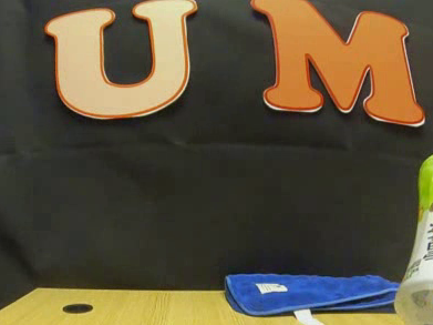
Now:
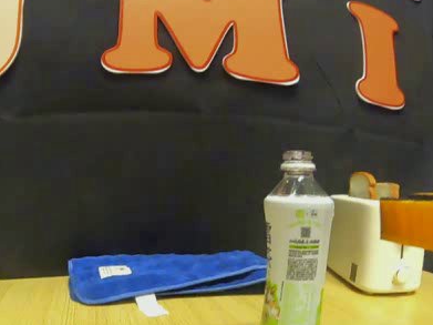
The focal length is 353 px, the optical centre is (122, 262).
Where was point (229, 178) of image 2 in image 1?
[369, 209]
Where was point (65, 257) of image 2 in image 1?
[222, 273]
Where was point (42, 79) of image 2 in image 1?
[208, 109]
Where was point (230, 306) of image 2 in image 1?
[373, 322]
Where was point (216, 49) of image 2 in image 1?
[358, 91]
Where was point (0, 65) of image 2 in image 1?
[172, 93]
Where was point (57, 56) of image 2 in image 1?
[220, 87]
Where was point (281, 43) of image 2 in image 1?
[409, 87]
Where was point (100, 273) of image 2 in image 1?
[259, 289]
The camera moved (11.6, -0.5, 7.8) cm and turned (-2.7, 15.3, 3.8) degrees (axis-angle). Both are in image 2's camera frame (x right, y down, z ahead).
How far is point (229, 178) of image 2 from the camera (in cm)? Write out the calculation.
Same point in image 1: (369, 209)
Lens distortion: too large to triangulate
Depth ≈ 56.5 cm
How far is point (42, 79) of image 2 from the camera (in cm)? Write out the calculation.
Same point in image 1: (208, 109)
Lens distortion: too large to triangulate
Depth ≈ 50.4 cm
